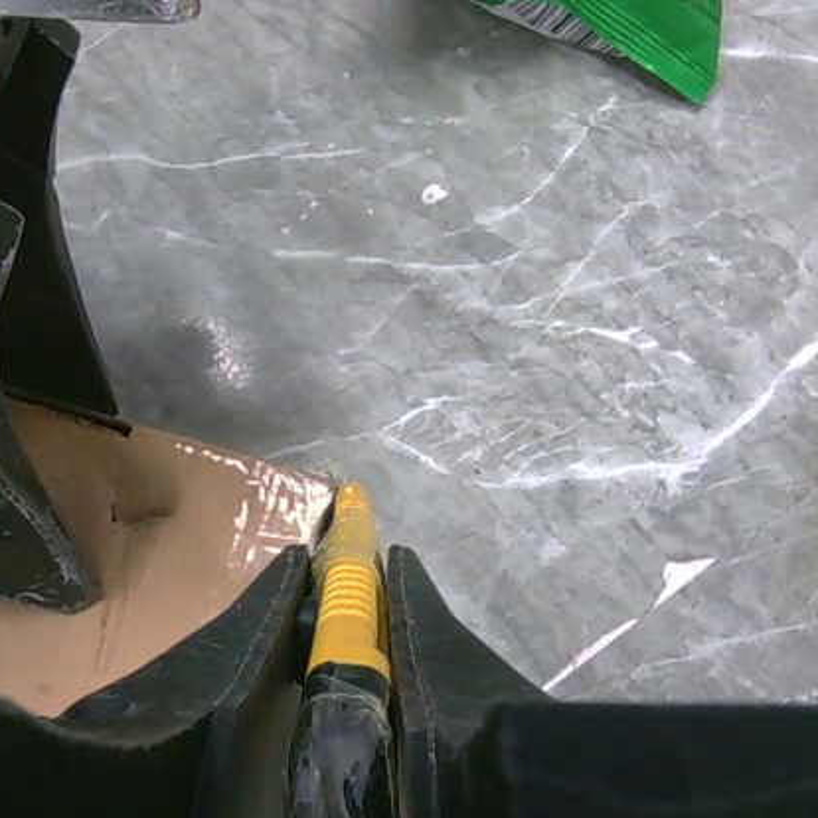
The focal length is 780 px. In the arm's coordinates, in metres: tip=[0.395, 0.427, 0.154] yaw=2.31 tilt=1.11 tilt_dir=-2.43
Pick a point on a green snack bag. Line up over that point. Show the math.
Green snack bag: pixel (668, 38)
Where the gripper would land: (346, 566)
Gap right in the image ≈ 0.125 m
Gap up in the image ≈ 0.222 m
Image right, in the arm's axes = (cos(yaw), sin(yaw)) = (cos(2.31), sin(2.31)) = (-0.674, 0.739)
Image up, in the arm's axes = (-sin(yaw), cos(yaw)) = (-0.739, -0.674)
Move = gap right × image right + gap up × image up = 0.125 × (-0.674, 0.739) + 0.222 × (-0.739, -0.674) = (-0.248, -0.057) m
Goal = tip + move = (0.395, 0.427) + (-0.248, -0.057) = (0.147, 0.370) m
Distance to move = √((-0.248)² + (-0.057)²) = 0.254 m
Lined up already (within 0.02 m)? 0.254 ≥ 0.02, so no
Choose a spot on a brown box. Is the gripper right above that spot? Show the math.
Brown box: pixel (176, 518)
Where the gripper would land: (346, 566)
Gap right in the image ≈ -0.051 m
Gap up in the image ≈ 0.022 m
Image right, in the arm's axes = (cos(yaw), sin(yaw)) = (cos(2.31), sin(2.31)) = (-0.674, 0.739)
Image up, in the arm's axes = (-sin(yaw), cos(yaw)) = (-0.739, -0.674)
Move = gap right × image right + gap up × image up = -0.051 × (-0.674, 0.739) + 0.022 × (-0.739, -0.674) = (0.018, -0.053) m
Goal = tip + move = (0.395, 0.427) + (0.018, -0.053) = (0.413, 0.374) m
Distance to move = √(0.018² + (-0.053)²) = 0.056 m
Lined up (within 0.02 m)? 0.056 ≥ 0.02, so no
